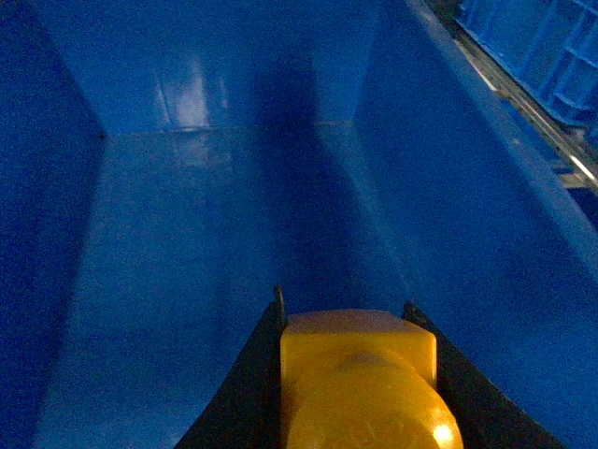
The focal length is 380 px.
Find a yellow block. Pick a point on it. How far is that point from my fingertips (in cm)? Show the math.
Where the fingertips would meet: at (340, 318), depth ~ 10.0 cm
Yellow block: at (360, 367), depth ~ 6.8 cm
Forward = object depth - fingertip depth = 6.8 - 10.0 = -3.2 cm
Right of the fingertips ~ 0.1 cm
Down from the fingertips ~ 0.2 cm
Straight-line distance = sqrt(forward**2 + right**2 + down**2) = sqrt((-3.2)**2 + 0.1**2 + 0.2**2) = 3.2 cm
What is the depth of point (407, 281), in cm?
35.4
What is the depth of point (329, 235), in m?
0.383
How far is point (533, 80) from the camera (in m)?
0.608
